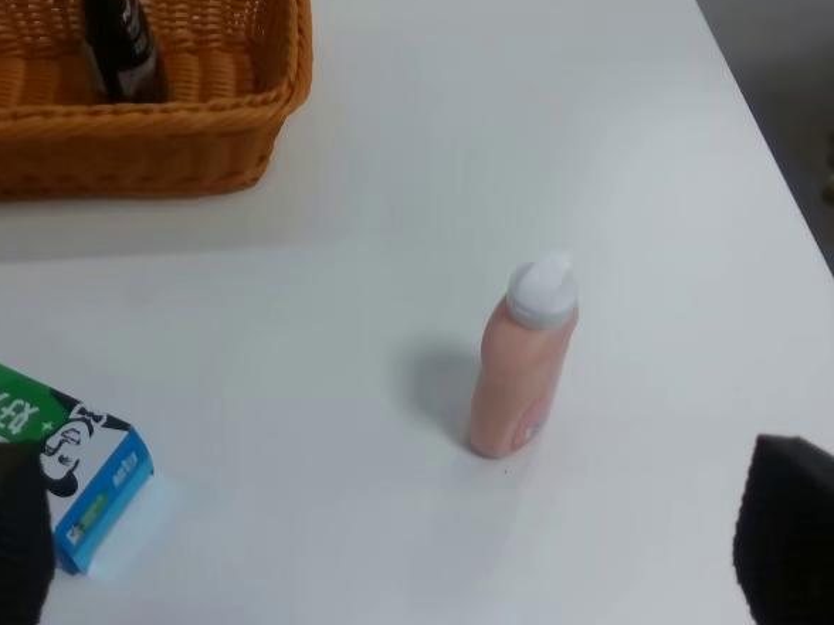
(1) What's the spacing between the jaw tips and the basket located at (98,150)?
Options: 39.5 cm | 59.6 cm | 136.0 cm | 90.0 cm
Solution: 39.5 cm
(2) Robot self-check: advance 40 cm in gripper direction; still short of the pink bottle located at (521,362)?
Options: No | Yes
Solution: No
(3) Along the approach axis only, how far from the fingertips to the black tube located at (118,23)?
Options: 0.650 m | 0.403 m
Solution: 0.403 m
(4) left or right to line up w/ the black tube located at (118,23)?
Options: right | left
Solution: left
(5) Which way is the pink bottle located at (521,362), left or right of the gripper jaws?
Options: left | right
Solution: right
